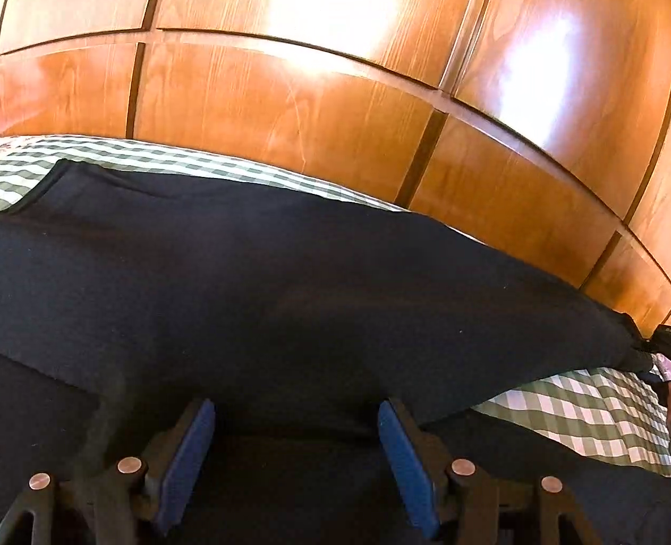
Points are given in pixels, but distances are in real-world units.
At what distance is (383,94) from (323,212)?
0.226m

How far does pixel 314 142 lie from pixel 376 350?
31.8cm

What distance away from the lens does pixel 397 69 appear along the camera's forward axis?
332 millimetres

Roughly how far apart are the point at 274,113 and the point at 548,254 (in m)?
0.449

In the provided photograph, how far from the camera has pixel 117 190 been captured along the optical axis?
201mm

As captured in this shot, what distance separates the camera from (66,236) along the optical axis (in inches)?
5.16

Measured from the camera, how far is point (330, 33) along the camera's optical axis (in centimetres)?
31.1

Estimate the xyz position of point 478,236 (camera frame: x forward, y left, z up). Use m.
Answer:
(0.440, -0.208, 0.056)

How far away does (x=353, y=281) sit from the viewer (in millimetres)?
173

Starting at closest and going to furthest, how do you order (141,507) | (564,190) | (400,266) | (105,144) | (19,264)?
(141,507)
(19,264)
(400,266)
(105,144)
(564,190)

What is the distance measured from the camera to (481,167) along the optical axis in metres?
0.388

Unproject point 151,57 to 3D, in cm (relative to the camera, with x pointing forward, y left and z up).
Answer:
(31.1, 22.6, 29.5)

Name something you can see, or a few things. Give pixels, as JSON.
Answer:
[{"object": "green-and-white checked bed", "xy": [585, 416]}]

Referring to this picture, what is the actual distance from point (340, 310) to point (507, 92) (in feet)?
1.266

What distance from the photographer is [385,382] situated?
0.130 metres

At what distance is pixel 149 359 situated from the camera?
0.355 feet

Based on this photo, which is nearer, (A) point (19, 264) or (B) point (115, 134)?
(A) point (19, 264)

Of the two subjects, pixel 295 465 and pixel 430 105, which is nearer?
pixel 295 465
